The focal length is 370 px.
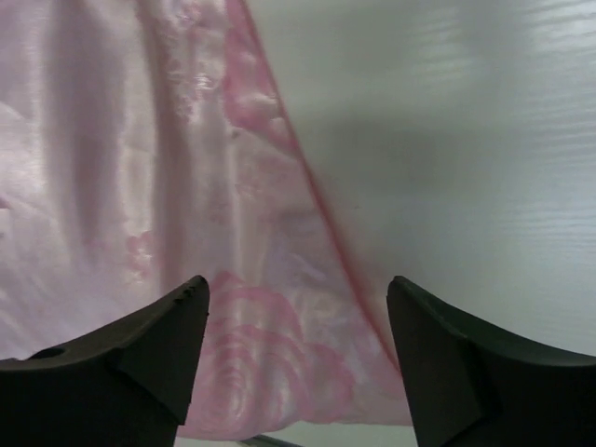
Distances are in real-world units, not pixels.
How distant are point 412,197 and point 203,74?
133 mm

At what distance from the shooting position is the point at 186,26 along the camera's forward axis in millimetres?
197

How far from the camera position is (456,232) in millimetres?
190

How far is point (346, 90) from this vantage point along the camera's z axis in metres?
0.182

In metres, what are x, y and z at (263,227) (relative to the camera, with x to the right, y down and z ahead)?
(-0.023, 0.001, 0.216)

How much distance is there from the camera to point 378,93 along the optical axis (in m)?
0.177

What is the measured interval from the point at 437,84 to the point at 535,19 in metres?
0.041

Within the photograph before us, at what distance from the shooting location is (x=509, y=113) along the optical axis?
15.8 cm

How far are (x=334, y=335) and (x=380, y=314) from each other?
0.100 feet

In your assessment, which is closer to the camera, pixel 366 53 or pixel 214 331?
pixel 366 53

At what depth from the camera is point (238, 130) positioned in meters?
0.209

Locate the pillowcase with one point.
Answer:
[168, 186]

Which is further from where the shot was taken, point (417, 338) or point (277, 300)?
point (277, 300)

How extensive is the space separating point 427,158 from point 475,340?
11.8 cm

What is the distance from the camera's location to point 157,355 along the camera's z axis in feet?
0.310

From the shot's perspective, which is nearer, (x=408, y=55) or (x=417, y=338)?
(x=417, y=338)

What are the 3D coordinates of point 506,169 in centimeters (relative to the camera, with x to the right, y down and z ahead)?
(9.4, -2.6, 16.8)

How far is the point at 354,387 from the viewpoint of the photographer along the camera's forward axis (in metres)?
0.230
